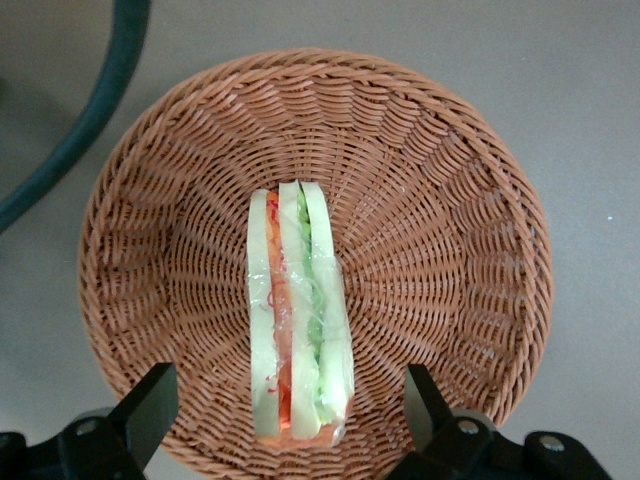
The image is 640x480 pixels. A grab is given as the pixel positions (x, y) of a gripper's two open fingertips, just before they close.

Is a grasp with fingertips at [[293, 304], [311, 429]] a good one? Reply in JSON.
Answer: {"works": false, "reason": "slips"}

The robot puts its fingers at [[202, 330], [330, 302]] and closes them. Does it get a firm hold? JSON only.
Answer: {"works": false, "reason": "slips"}

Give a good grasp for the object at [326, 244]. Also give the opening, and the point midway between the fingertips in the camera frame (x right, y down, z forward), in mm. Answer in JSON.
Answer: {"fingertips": [[241, 384], [367, 352]], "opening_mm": 69, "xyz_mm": [-10, 63, 198]}

